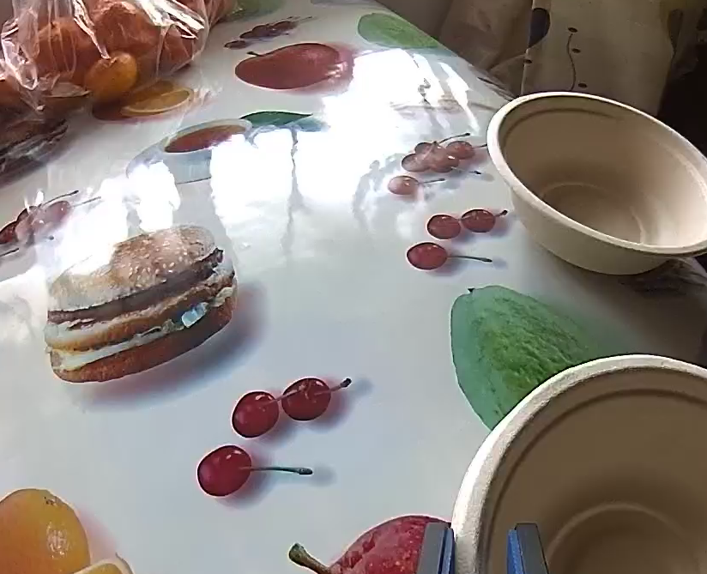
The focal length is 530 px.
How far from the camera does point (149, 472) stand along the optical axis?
0.582 ft

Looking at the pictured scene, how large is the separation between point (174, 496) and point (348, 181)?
19.0 centimetres

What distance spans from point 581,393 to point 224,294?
0.159 meters

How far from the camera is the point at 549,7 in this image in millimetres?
453

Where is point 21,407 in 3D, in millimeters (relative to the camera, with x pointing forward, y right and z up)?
(192, -146, -40)

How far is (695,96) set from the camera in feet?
2.544

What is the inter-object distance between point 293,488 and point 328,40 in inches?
14.97

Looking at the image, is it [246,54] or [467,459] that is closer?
[467,459]

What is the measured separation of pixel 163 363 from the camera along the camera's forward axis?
0.687ft

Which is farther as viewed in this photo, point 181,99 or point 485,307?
point 181,99

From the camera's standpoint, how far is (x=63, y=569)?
0.150 metres

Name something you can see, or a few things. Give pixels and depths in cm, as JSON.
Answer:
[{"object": "beige paper bowl", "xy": [658, 515], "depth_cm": 14.6}]

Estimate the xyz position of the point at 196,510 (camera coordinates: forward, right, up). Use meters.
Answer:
(0.169, -0.058, -0.074)

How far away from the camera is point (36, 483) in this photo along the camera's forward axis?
0.170 m

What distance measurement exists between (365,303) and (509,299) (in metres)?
0.068

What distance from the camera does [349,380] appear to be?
20.9 cm

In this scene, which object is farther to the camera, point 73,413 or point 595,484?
point 73,413

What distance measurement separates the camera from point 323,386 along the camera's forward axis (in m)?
0.206
